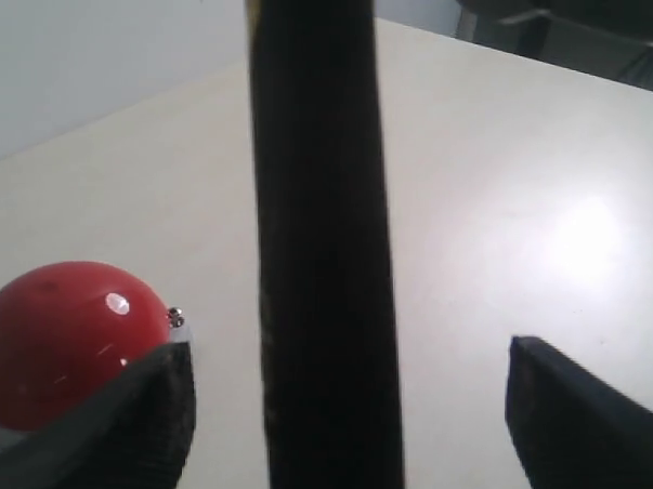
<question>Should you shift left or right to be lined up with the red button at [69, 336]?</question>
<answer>left</answer>
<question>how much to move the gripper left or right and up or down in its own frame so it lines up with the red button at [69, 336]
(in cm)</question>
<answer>left by 11.6 and down by 4.7</answer>
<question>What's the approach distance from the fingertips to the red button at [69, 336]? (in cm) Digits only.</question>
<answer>9.5</answer>
